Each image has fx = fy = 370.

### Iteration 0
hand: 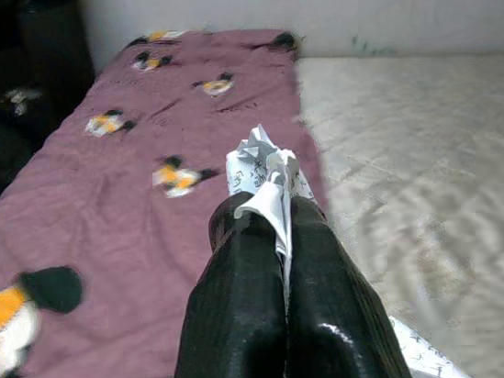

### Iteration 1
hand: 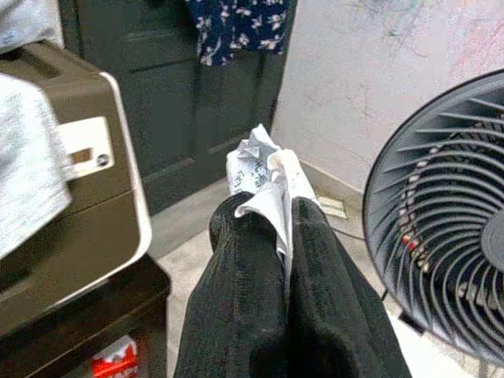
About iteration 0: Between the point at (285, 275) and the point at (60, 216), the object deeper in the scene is the point at (60, 216).
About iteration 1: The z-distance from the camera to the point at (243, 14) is 102.7cm.
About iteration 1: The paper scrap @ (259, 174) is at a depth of 10.8cm.
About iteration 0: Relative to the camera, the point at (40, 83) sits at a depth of 106.0cm.
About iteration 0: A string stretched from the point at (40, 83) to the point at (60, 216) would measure 63.4cm.
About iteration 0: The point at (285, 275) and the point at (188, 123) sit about 84.9cm from each other.
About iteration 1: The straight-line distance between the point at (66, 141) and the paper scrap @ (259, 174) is 26.7cm.
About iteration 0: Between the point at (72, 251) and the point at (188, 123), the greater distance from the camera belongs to the point at (188, 123).
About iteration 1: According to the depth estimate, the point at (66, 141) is 31.7cm from the camera.
